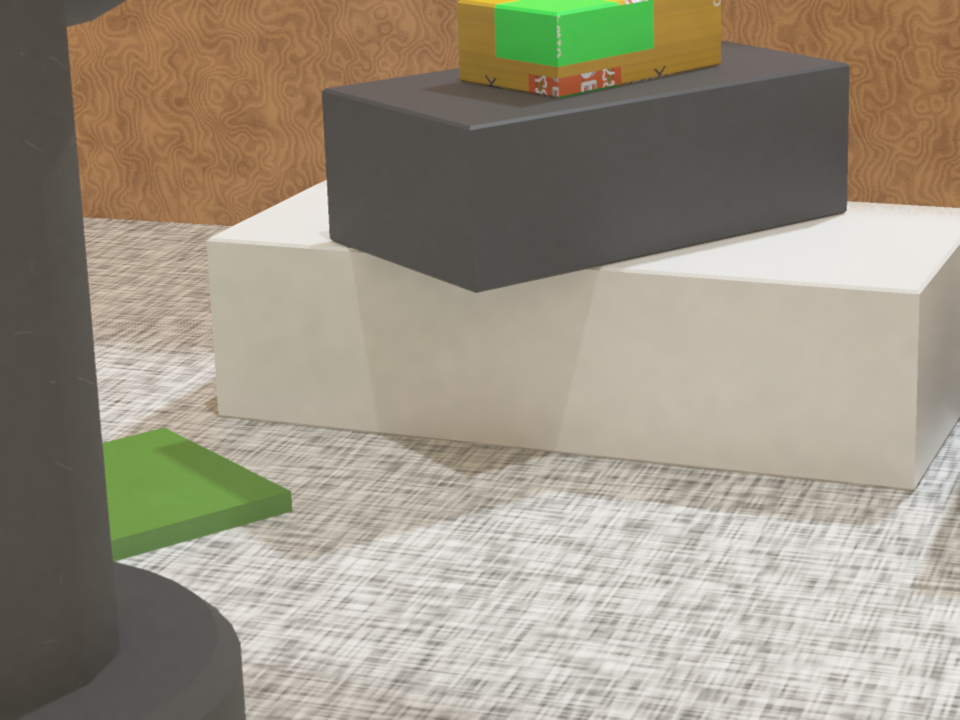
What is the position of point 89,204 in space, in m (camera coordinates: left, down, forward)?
(0.149, -0.059, 0.870)

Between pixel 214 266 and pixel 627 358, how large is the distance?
12.0cm

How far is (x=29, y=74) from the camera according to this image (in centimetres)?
36.0

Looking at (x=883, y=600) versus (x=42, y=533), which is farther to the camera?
(x=883, y=600)

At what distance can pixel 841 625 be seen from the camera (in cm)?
49.0

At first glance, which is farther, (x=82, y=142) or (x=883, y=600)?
(x=82, y=142)

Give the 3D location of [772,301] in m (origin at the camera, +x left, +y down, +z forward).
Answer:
(-0.073, -0.015, 0.564)

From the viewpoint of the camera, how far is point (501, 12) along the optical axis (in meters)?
0.584

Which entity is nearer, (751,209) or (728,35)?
(751,209)

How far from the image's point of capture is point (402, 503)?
569 mm

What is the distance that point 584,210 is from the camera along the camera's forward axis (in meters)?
0.572

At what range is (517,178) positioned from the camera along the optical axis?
55.8 cm

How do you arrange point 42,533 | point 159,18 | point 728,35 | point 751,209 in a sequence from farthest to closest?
1. point 159,18
2. point 728,35
3. point 751,209
4. point 42,533

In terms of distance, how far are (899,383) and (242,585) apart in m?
0.168

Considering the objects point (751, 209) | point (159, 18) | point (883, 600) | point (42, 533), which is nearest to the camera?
point (42, 533)

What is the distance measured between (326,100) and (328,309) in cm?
5.6

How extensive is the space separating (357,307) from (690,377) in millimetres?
94

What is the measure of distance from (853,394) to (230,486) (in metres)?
0.157

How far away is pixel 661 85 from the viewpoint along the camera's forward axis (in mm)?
590

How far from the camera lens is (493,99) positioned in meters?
0.579

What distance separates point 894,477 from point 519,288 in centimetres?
10.7

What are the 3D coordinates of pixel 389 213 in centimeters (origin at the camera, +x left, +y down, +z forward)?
(2.3, -3.8, 58.5)

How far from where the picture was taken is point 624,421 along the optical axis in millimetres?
589
